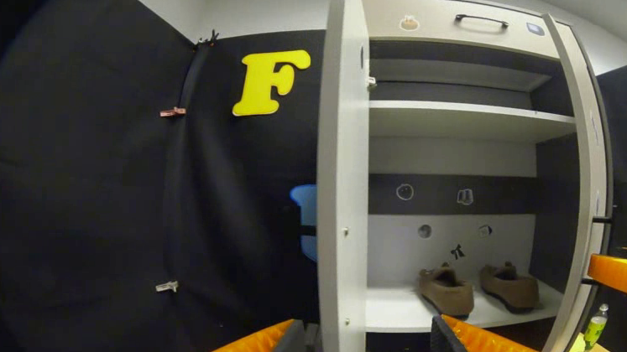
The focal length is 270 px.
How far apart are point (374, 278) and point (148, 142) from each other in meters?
0.88

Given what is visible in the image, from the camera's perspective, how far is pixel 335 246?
0.593ft

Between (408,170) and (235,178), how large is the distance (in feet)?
1.98

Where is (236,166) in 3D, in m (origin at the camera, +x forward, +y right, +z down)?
(0.960, -0.285, -0.043)

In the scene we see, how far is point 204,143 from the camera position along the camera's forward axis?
3.088 feet

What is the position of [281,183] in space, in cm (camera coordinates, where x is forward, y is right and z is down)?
(95.0, -11.4, 2.8)

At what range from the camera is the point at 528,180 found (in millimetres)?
581

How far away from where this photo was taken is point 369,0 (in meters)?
0.46

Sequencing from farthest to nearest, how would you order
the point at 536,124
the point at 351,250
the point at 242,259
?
the point at 242,259
the point at 536,124
the point at 351,250

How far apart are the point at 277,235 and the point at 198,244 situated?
30.6cm

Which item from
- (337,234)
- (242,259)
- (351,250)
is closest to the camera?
(337,234)

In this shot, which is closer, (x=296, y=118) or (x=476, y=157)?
(x=476, y=157)

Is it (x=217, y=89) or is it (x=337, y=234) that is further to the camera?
(x=217, y=89)

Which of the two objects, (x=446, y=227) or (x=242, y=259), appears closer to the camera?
(x=446, y=227)

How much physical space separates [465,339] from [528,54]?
0.60 m

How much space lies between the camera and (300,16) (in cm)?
103.3

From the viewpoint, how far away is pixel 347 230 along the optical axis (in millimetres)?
221

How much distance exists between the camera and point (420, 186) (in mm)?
664

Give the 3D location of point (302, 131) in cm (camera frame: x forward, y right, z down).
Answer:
(96.3, -4.3, -18.4)

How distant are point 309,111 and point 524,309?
945 mm

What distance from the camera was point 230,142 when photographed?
967 mm

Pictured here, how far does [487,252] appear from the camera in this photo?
1.970 feet

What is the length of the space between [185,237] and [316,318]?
59.2 cm
